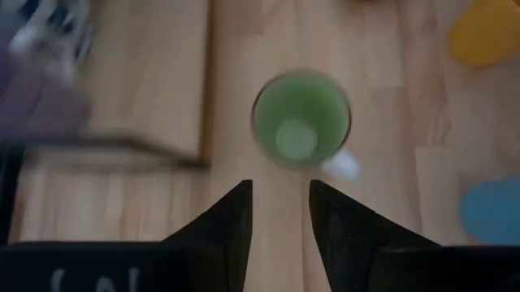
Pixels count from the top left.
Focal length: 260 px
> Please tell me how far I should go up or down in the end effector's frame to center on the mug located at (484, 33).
up by 7.6 cm
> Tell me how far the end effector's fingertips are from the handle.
approx. 22.9 cm
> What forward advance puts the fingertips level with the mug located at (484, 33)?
approx. 20.8 cm
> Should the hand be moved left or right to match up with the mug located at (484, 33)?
right
